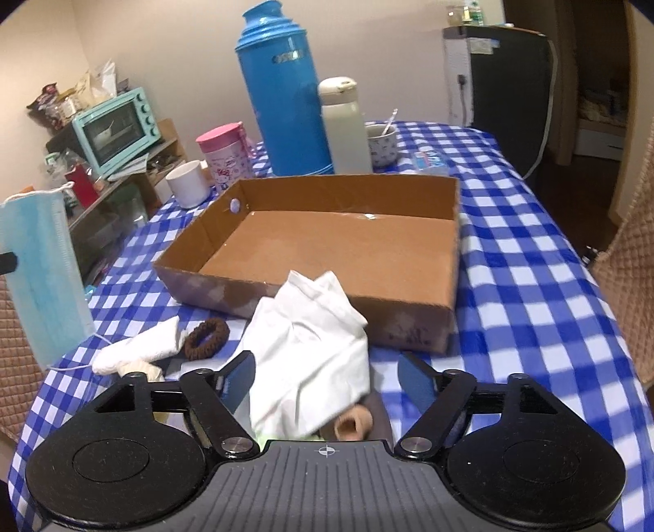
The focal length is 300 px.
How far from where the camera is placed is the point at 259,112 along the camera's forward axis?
1.529ft

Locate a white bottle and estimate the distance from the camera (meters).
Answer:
[346,127], 0.441 meters

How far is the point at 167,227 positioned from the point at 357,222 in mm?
377

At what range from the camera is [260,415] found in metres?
0.19

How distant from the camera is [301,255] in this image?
1.289 ft

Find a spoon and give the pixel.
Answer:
[389,123]

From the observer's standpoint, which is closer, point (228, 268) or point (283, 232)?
point (228, 268)

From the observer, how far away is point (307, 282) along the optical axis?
0.24m

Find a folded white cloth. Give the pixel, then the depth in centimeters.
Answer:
(138, 351), 26.0 centimeters

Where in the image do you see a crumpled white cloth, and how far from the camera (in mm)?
(314, 348), 220 mm

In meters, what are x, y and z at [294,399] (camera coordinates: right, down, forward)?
(-0.021, 0.077, 0.191)

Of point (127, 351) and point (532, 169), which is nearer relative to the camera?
point (127, 351)

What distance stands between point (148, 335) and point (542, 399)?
0.33 metres

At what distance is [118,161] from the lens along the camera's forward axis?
96.4 centimetres

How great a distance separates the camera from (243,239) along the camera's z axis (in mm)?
450

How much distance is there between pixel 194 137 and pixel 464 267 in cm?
137.7

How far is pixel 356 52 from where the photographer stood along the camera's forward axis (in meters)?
0.92

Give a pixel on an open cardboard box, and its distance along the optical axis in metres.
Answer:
[335,245], 0.394 metres

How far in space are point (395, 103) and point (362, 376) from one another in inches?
45.96

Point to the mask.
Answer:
[41,269]

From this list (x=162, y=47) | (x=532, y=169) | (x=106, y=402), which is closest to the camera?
(x=106, y=402)

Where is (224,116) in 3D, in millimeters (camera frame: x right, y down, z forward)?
(-452, -737, 1156)

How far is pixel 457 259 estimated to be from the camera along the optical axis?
0.25m
